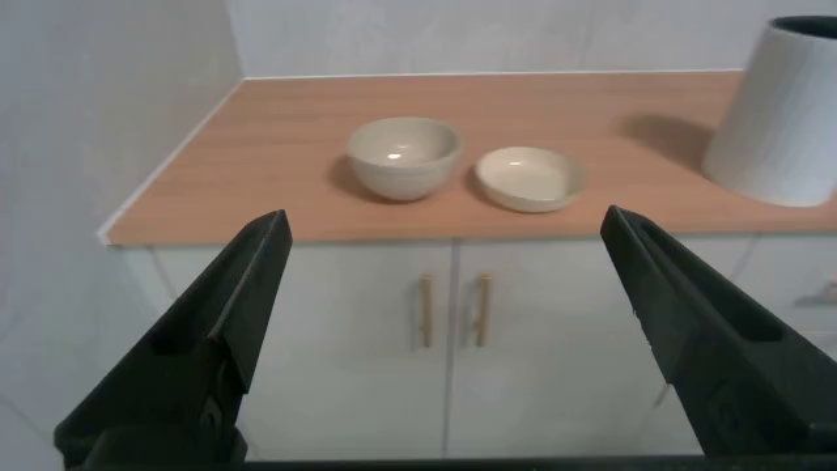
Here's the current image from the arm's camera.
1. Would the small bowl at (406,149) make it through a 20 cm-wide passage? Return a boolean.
True
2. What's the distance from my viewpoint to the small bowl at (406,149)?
57.5 cm
